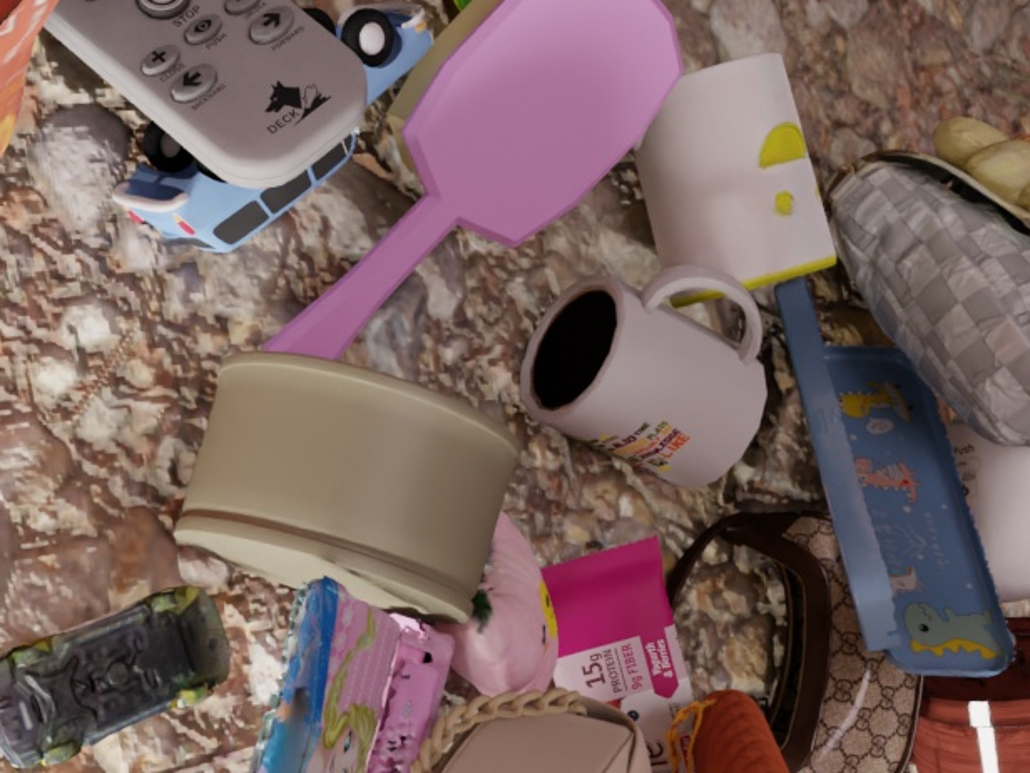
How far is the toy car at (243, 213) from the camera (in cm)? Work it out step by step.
Edges: (139, 223), (426, 15)
Physical span ≈ 15.0 cm
Span in the image = √((426 − 139)² + (223 − 15)²) = 354 px
Focal length ≈ 1530 px
Depth = focal length × physical span / span in the image = 1530 × 15.0 / 354 = 64.8 cm
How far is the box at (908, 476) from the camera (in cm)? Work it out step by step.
Edges: (802, 278), (933, 677)
Physical span ≈ 20.9 cm
Span in the image = √((933 − 802)² + (677 − 278)²) = 420 px
Depth = focal length × physical span / span in the image = 1530 × 20.9 / 420 = 76.1 cm
